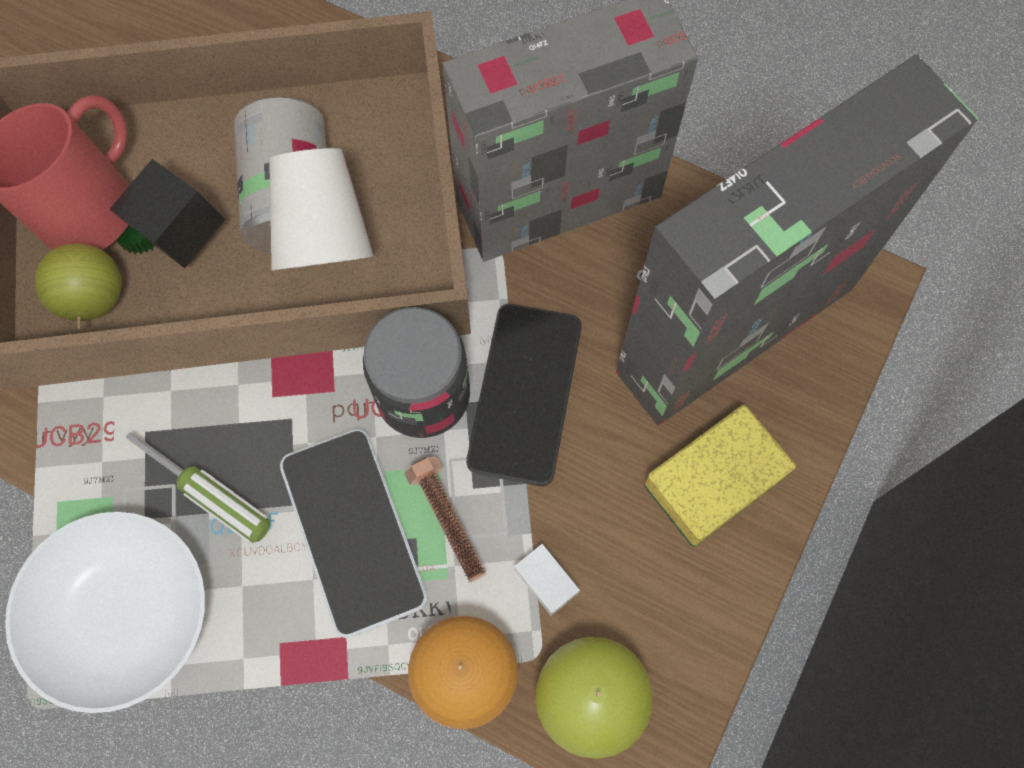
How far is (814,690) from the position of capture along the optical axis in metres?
1.34

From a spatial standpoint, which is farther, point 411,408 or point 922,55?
point 922,55

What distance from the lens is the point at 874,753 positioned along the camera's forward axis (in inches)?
39.46

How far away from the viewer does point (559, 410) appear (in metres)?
0.89

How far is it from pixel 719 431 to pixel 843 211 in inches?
9.58

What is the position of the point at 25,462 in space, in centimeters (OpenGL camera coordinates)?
(-38.5, -6.2, -88.5)

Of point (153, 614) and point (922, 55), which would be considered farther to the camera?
point (922, 55)

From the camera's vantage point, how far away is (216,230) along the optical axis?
91.0 cm

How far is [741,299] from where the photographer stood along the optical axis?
27.04 inches

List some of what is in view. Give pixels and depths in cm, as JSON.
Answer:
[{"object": "phone", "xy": [353, 533], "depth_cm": 85.9}]

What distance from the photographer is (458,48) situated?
174.8 centimetres

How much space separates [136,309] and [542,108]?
39.2 cm

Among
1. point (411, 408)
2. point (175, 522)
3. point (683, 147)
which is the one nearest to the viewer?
point (411, 408)

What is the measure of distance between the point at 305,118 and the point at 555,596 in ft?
1.41

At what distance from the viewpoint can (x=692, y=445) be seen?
852mm

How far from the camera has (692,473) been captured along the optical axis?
84.5 centimetres

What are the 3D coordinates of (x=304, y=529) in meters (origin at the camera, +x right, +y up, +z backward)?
(-0.160, -0.112, -0.860)
